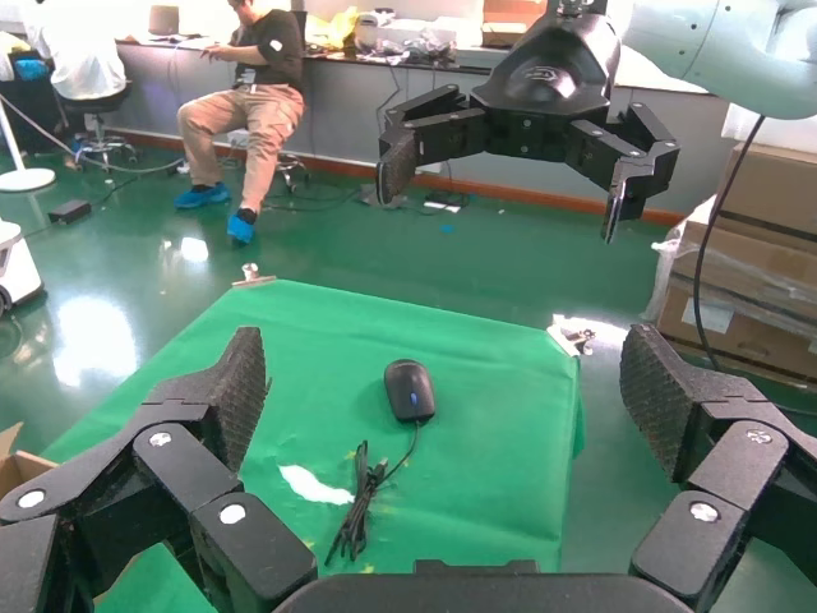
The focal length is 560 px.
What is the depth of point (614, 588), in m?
0.071
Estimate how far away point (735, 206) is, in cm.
174.1
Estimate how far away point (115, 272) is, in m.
2.475
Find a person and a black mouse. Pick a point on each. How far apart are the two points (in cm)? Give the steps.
Person: pixel (249, 78), depth ≈ 282.9 cm
Black mouse: pixel (409, 388), depth ≈ 70.9 cm
Offset in the image plane ≈ 153.5 cm
Depth offset = 282.9 - 70.9 = 212.0 cm
Distance = sqrt(offset in the image plane^2 + depth offset^2) = sqrt(153.5^2 + 212.0^2) = 261.7 cm
